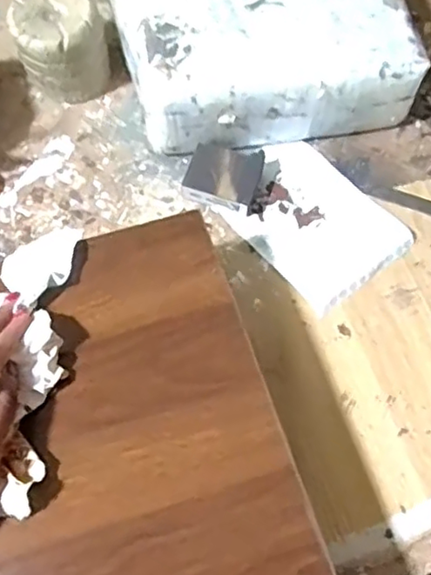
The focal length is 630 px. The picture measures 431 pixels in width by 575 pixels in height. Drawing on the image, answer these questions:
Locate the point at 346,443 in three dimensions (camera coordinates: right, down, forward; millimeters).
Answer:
(108, 129, 515)

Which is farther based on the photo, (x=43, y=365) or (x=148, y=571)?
(x=43, y=365)

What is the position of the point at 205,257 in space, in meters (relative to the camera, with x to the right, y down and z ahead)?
(-0.007, -0.023, 0.494)

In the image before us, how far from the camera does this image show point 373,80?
58.8 cm

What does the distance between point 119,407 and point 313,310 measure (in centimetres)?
21.0

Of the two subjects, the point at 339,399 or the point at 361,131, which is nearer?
the point at 339,399

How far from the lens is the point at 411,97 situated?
62.2cm

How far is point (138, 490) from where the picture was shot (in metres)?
0.415

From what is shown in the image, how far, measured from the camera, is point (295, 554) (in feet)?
1.292

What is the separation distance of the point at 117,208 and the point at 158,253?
0.150 meters

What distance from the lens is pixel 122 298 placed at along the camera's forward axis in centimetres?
48.3

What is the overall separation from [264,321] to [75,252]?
0.179m

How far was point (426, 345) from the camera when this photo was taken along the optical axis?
1.814ft

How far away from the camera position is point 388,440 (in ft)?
1.703

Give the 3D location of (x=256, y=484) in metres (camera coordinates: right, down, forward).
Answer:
(0.027, 0.131, 0.417)

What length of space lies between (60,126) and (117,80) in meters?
0.085

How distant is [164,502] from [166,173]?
0.347 m

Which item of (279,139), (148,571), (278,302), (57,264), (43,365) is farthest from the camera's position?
(279,139)

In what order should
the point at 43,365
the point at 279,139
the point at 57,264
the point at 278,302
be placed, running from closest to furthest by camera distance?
1. the point at 43,365
2. the point at 57,264
3. the point at 278,302
4. the point at 279,139

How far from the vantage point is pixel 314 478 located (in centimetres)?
50.2

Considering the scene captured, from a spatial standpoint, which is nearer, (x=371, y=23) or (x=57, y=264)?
(x=57, y=264)

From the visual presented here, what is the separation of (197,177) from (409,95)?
0.741 feet

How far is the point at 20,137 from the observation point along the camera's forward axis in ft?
2.202
